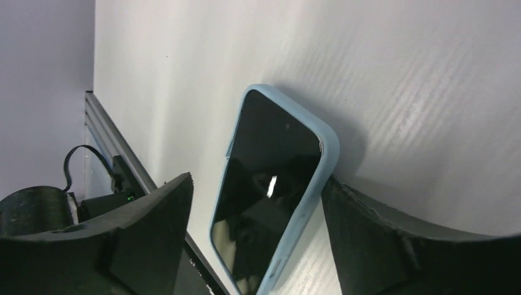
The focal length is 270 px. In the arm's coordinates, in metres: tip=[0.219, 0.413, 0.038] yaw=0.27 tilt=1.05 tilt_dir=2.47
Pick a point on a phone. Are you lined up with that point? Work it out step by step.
Phone: at (282, 152)
Going straight down, the gripper lands at: (271, 175)
Offset right in the image ~ 0.010 m
Offset up in the image ~ 0.015 m
Image right, in the arm's axes = (cos(yaw), sin(yaw)) = (cos(0.27), sin(0.27)) = (0.964, 0.267)
Image up, in the arm's axes = (-sin(yaw), cos(yaw)) = (-0.267, 0.964)
Move = offset right * image right + offset up * image up = 0.010 * (0.964, 0.267) + 0.015 * (-0.267, 0.964) = (0.006, 0.017) m
Target = tip + move = (0.219, 0.413) + (0.006, 0.017) = (0.225, 0.430) m
Length of the move = sqrt(0.006**2 + 0.017**2) = 0.018 m
Lined up (within 0.02 m)? 0.018 < 0.02, so yes
